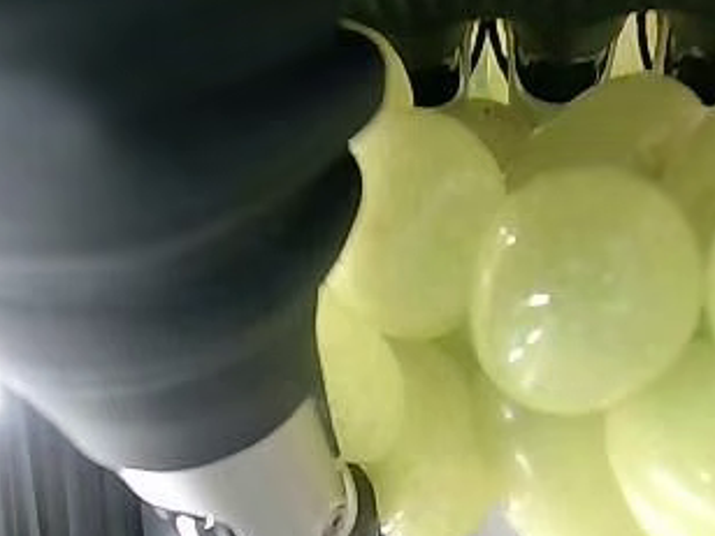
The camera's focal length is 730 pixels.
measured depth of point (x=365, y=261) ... 103mm
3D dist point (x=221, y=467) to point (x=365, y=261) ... 38mm
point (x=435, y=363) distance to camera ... 110mm
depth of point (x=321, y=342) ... 104mm
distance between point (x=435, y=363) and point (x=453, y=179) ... 27mm
